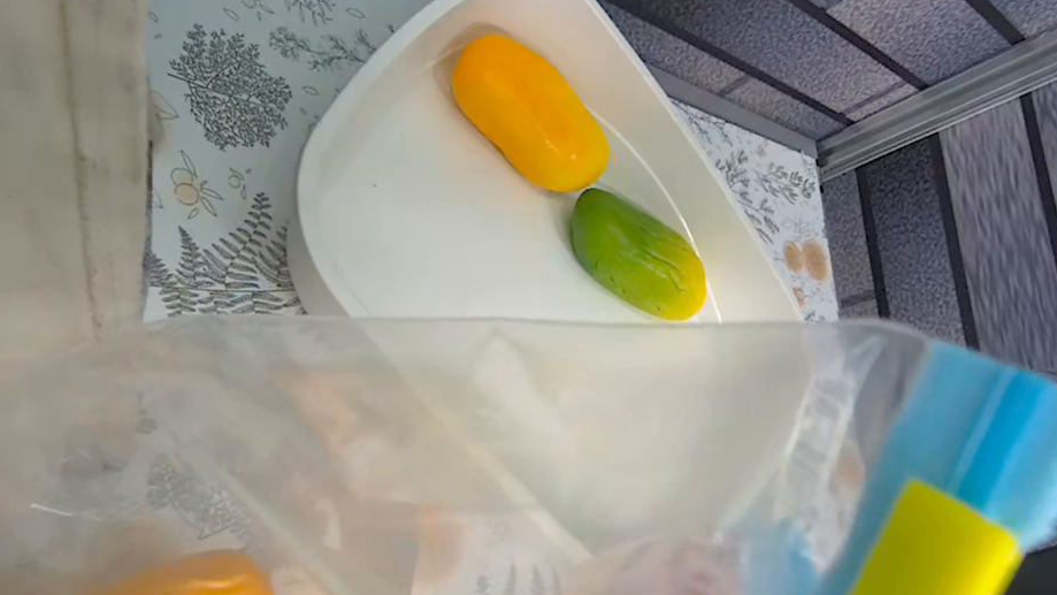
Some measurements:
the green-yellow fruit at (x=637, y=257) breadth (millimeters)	59
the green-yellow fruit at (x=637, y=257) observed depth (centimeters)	53
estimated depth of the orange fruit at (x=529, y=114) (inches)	19
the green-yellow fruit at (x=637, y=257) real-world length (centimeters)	12
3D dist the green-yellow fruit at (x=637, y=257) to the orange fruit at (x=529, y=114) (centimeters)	11
